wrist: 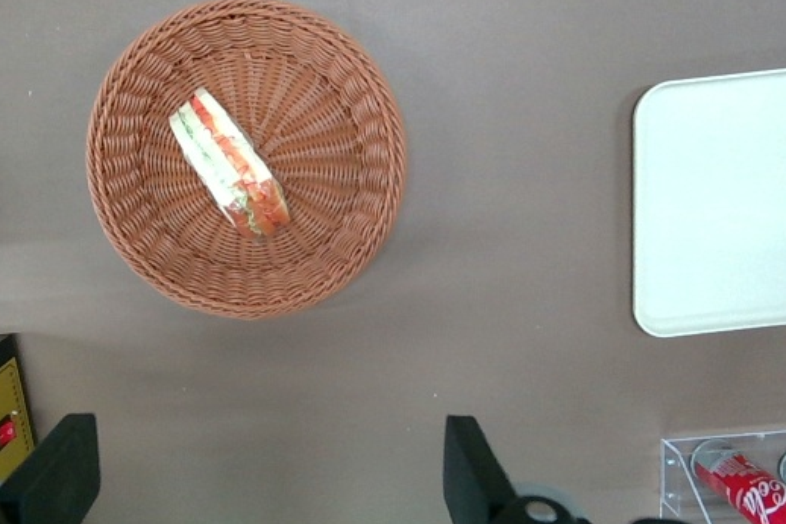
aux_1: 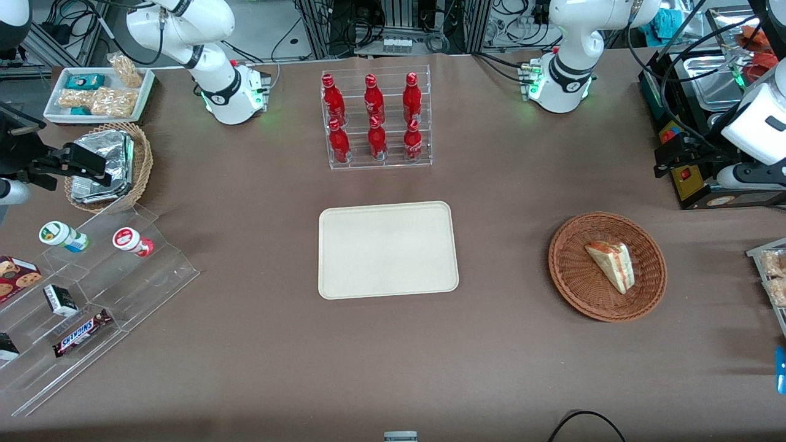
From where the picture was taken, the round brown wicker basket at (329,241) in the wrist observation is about 59.0 cm away.
